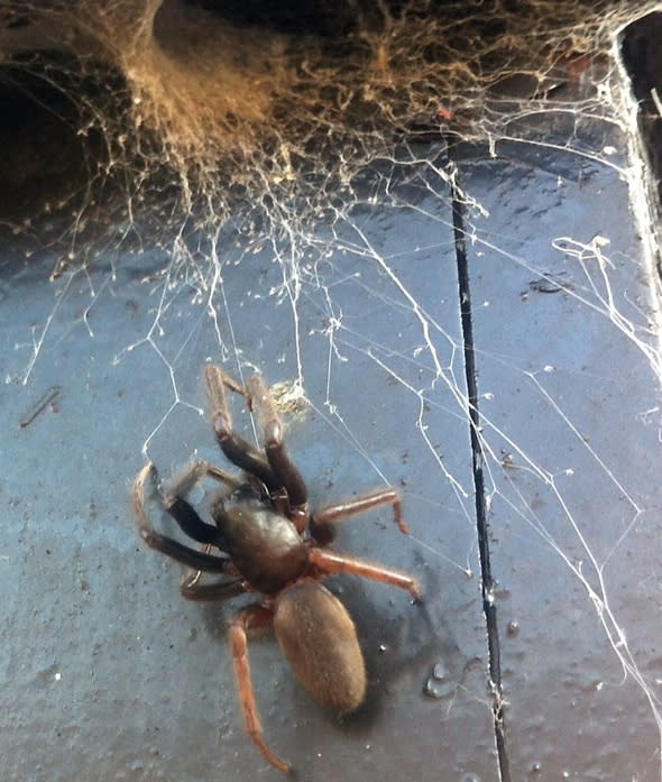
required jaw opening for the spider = 1.8cm
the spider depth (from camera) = 10.2cm
